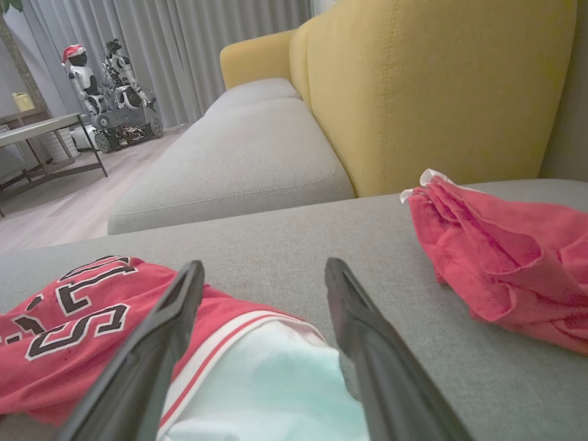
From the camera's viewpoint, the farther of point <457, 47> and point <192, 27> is point <192, 27>.
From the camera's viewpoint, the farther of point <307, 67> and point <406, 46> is point <307, 67>.
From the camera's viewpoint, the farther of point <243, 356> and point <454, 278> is point <454, 278>.
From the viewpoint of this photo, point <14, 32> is 111 inches away.
